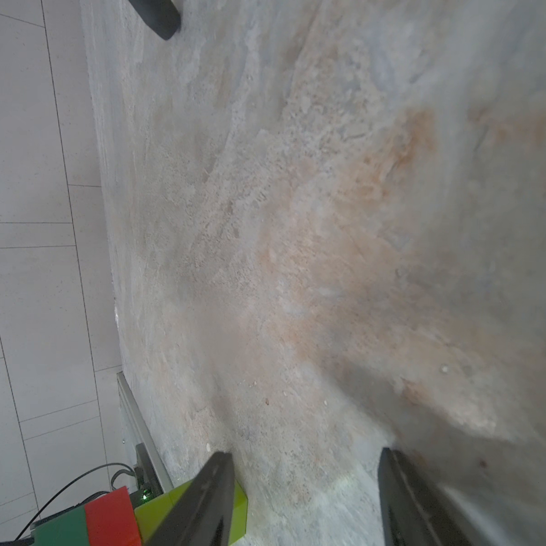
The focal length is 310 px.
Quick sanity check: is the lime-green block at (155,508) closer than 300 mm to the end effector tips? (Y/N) Y
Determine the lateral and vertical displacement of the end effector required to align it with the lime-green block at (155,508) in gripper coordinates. left: 91 mm, then down: 107 mm
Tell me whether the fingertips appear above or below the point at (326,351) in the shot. below
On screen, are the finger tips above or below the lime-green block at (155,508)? above
